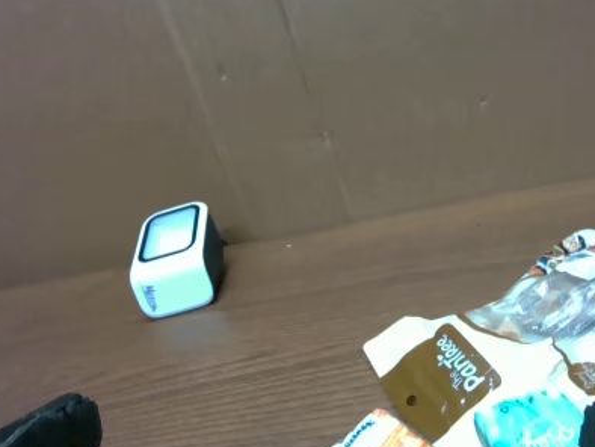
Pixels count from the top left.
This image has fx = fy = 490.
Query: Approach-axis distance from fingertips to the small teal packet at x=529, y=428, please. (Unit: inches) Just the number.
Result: 4.6
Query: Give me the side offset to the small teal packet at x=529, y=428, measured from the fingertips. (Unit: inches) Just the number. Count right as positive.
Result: 3.6
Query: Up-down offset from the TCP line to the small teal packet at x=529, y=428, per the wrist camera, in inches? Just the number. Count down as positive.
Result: 4.7
